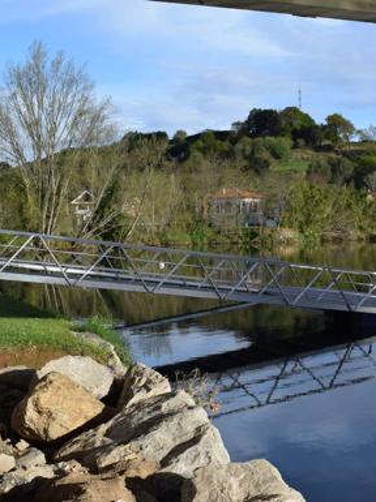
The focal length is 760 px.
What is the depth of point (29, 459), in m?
7.988
